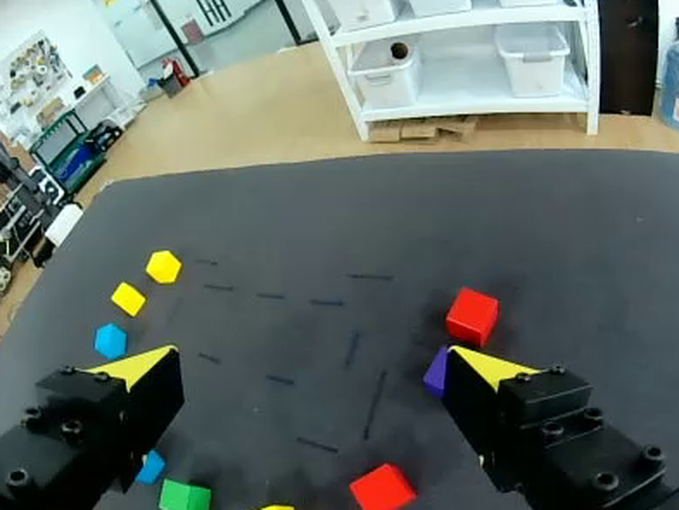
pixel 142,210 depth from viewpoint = 61 centimetres
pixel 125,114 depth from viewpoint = 322 centimetres
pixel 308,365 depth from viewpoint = 31 centimetres
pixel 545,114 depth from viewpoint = 139 centimetres
